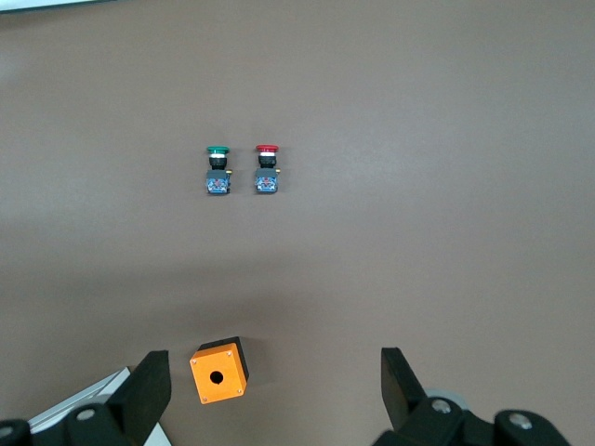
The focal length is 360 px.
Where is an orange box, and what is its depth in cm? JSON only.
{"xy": [219, 371], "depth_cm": 58.2}
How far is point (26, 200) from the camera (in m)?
0.63
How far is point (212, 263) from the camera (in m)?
0.63
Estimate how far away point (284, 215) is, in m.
0.62
